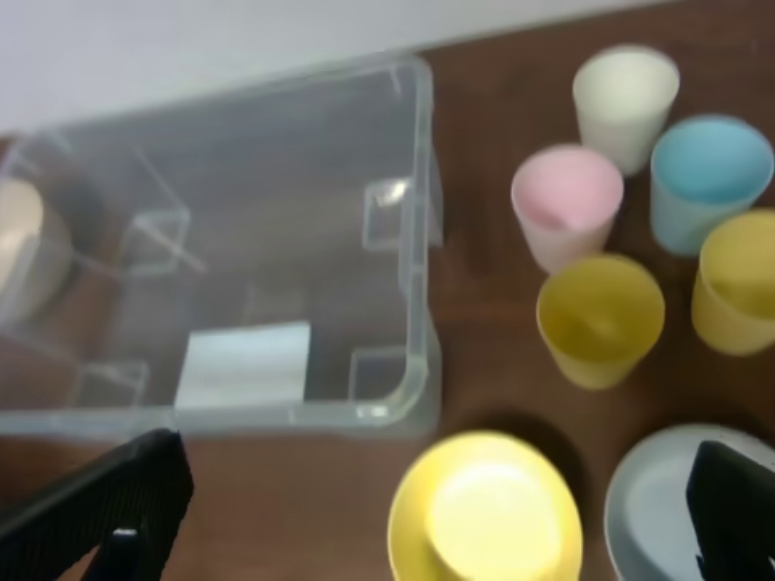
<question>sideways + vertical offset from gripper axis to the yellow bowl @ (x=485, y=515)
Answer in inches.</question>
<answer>1.4 inches right / 8.7 inches down.</answer>
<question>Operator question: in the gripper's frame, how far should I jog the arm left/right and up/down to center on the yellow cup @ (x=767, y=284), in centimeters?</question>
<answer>22.8 centimeters right / 7.4 centimeters down.</answer>
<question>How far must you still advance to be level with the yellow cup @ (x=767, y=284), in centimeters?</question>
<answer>Approx. 25.5 centimeters.</answer>
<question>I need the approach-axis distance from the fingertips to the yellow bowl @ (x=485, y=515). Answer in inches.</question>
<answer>Approx. 7.5 inches.</answer>
